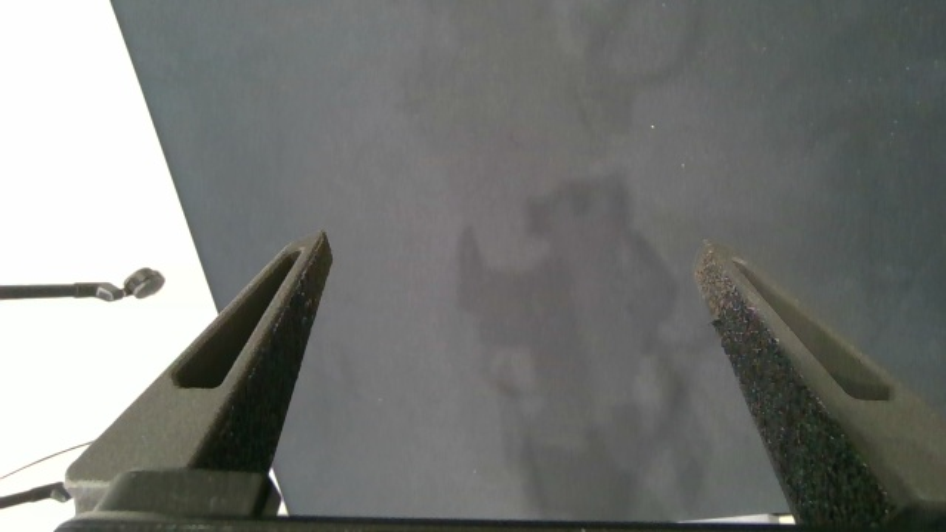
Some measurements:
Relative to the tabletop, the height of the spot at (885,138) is 0 inches.
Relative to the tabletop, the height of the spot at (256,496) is 10 inches.
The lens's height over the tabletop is 12 inches.
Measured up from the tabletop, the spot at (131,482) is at 10 inches.
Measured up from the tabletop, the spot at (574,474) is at 0 inches.
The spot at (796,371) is 8 inches above the tabletop.
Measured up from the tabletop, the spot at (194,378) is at 9 inches.
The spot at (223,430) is 10 inches above the tabletop.
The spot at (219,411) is 10 inches above the tabletop.
